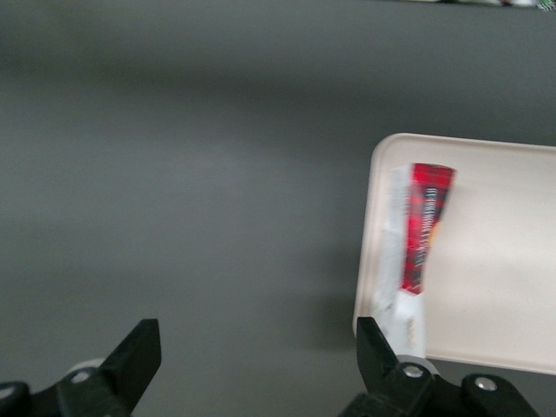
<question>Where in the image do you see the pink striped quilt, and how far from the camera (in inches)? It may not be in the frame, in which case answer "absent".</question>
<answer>absent</answer>
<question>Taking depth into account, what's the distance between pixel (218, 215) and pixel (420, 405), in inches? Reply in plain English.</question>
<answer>Close to 14.2 inches.</answer>
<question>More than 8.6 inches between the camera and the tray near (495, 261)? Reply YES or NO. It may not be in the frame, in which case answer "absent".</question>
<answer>YES</answer>
